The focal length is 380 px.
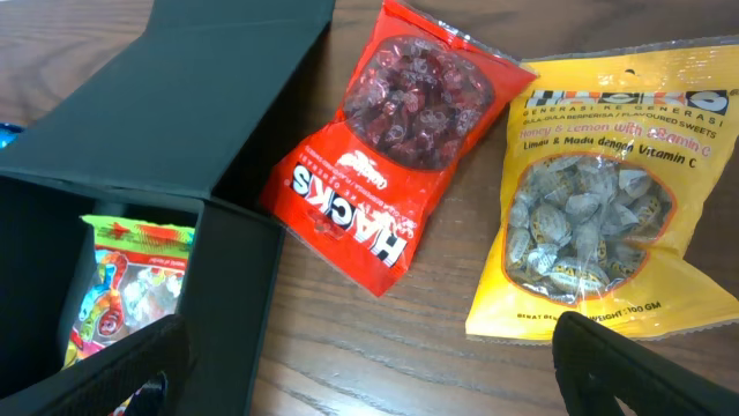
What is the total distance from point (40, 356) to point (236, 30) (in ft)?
1.029

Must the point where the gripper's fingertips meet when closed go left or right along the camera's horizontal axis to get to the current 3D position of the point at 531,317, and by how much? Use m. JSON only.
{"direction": "right", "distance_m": 0.081}

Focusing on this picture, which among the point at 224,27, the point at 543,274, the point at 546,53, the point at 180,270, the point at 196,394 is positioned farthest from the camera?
the point at 224,27

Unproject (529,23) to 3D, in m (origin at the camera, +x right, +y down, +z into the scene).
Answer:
(0.107, -0.119, 0.243)

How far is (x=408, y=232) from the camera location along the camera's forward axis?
0.216 meters

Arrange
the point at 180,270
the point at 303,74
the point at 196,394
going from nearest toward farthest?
the point at 196,394 < the point at 180,270 < the point at 303,74

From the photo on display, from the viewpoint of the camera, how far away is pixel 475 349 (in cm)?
21.2

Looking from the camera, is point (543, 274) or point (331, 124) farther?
point (331, 124)

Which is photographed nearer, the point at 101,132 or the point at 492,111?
the point at 492,111

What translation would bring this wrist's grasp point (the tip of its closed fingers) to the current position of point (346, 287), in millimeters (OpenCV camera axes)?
(-12, 18, 150)

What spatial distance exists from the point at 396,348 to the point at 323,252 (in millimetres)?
73

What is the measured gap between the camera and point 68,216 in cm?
30.9

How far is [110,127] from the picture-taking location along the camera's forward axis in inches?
10.03

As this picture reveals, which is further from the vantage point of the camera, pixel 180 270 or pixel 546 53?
pixel 180 270

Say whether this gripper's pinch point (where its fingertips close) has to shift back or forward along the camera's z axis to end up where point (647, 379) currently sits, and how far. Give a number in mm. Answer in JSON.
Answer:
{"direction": "back", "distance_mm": 31}

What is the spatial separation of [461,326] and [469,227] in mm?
59

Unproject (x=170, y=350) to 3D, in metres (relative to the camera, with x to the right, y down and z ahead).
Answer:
(-0.046, 0.034, 0.088)

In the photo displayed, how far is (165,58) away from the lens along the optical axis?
12.22 inches

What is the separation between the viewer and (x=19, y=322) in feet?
0.934

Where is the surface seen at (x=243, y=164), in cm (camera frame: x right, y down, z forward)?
(-9.5, -3.2, 29.0)

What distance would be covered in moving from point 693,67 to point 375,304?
0.685 feet

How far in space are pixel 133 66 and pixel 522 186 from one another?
32.1 cm

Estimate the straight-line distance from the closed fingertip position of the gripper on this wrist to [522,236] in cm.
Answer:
12.7

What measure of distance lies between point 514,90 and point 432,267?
116mm

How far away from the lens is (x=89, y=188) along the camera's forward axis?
25.5 cm

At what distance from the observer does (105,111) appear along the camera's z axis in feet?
0.890

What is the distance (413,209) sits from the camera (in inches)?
8.42
